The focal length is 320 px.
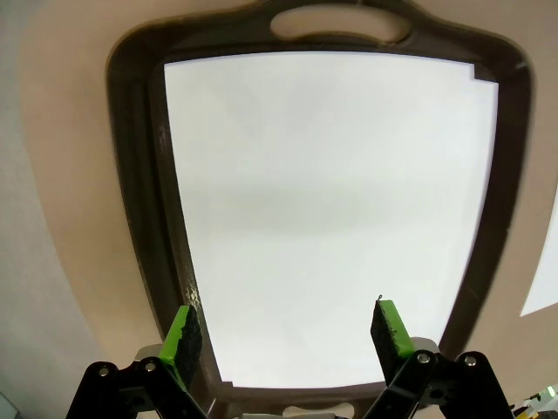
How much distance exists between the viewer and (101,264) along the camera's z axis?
24.7cm

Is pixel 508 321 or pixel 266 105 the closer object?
pixel 266 105

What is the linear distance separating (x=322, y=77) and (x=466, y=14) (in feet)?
0.394

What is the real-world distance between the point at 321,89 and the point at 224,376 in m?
0.287

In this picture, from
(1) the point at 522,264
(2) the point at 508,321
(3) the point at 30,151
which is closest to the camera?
(3) the point at 30,151

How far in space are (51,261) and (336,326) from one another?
1.346ft

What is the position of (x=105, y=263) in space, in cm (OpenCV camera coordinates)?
(-15.0, 4.8, 24.6)

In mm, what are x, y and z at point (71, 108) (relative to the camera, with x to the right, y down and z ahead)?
(-156, -76, 195)

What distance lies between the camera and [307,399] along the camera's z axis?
1.028ft

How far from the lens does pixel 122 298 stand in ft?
0.854

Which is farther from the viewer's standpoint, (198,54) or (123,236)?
(123,236)

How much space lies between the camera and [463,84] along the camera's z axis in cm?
18.3

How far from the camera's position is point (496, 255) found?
215mm

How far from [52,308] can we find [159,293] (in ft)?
1.187

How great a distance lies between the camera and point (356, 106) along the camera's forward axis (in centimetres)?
19.3

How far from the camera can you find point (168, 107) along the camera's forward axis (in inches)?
7.62

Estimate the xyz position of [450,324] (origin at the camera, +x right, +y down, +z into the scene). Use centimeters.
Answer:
(17.2, 11.5, 26.5)

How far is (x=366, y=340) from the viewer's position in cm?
27.5

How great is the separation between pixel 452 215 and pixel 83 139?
293 mm

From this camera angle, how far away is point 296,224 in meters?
0.227

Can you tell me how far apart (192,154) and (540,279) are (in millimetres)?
377

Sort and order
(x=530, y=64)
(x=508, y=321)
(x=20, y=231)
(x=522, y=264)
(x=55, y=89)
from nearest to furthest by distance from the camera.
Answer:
1. (x=530, y=64)
2. (x=55, y=89)
3. (x=522, y=264)
4. (x=508, y=321)
5. (x=20, y=231)
